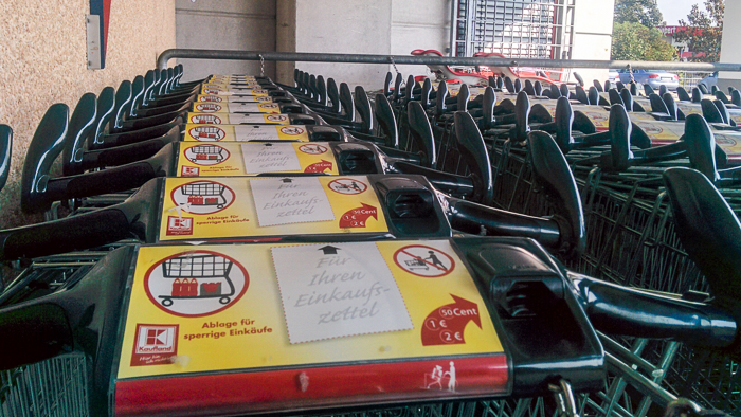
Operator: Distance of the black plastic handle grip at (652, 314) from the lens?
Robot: 0.579 m
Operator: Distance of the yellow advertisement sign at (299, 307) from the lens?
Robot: 0.558 m
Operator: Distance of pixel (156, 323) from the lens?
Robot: 0.533 m
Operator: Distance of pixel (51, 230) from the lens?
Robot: 0.700 m
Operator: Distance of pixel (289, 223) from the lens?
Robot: 0.812 m
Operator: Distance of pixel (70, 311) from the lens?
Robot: 0.532 m
